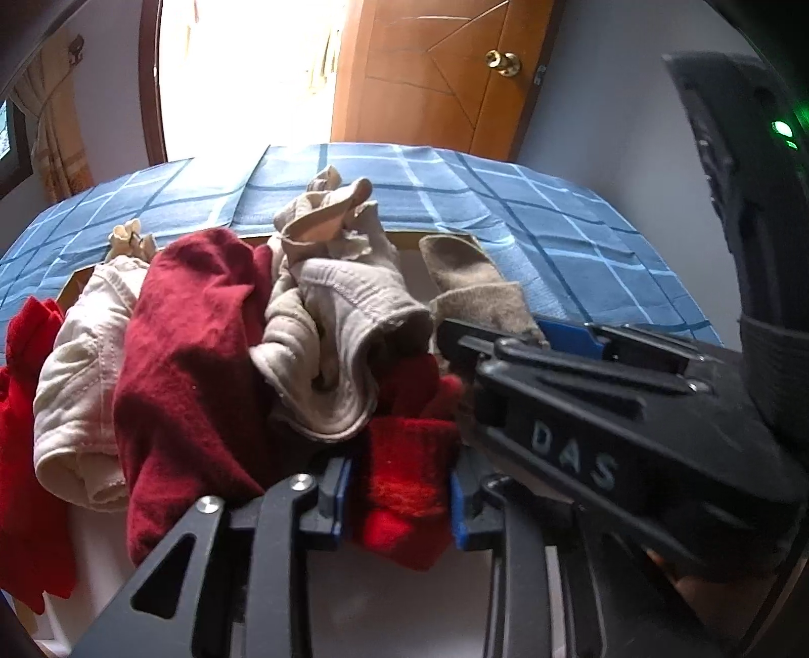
Input: What's the actual width across the bright red cloth in centimeters?
Output: 2.8 centimetres
Input: How far would I have to move to get from the dark red garment at (x=187, y=329) to the beige stitched underwear at (x=334, y=350) in a straight line in centimeters?
Output: 4.8 centimetres
Input: Camera-to-dark red garment range in centimeters?
Output: 8.0 centimetres
